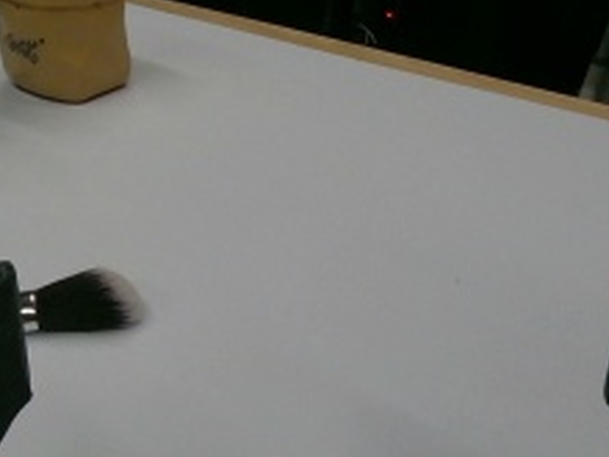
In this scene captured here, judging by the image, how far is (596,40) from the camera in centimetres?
153.8

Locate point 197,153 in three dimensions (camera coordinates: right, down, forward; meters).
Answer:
(-0.058, -0.040, 0.327)

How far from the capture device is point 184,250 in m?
0.25

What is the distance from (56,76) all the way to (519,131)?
0.930 ft

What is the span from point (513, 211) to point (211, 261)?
0.15m

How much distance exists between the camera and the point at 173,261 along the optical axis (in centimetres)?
24.6

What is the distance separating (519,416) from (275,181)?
16.5 centimetres

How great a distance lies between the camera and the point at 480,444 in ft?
0.59

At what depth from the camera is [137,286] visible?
0.23 m

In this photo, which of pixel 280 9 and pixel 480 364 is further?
pixel 280 9

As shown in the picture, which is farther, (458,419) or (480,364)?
(480,364)

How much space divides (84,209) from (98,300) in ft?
0.27

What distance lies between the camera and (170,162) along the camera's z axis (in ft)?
1.04

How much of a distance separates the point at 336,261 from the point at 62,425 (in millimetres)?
126

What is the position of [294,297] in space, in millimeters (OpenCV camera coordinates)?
(-4, 27, 233)

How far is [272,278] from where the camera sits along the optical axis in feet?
0.79

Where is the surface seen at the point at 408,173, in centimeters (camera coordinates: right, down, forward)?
(5.4, -2.9, 32.5)

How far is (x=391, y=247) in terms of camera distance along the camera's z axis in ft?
0.87

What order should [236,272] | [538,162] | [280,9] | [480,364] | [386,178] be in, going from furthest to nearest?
[280,9], [538,162], [386,178], [236,272], [480,364]

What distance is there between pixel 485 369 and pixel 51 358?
14.8 centimetres

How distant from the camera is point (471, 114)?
1.298ft

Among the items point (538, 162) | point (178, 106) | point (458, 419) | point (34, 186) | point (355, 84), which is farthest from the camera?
point (355, 84)

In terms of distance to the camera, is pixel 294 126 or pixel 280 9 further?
pixel 280 9
